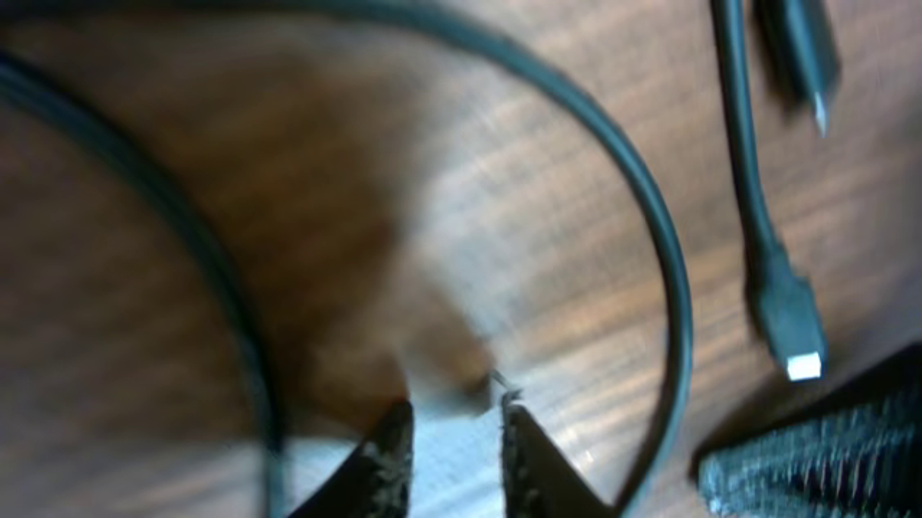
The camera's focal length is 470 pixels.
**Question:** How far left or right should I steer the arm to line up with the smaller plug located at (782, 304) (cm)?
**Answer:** 8.0 cm right

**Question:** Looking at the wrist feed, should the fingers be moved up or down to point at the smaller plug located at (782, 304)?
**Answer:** up

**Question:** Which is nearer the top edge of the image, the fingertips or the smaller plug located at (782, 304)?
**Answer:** the smaller plug located at (782, 304)

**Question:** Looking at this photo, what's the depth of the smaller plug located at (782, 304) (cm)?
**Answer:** 11.5 cm

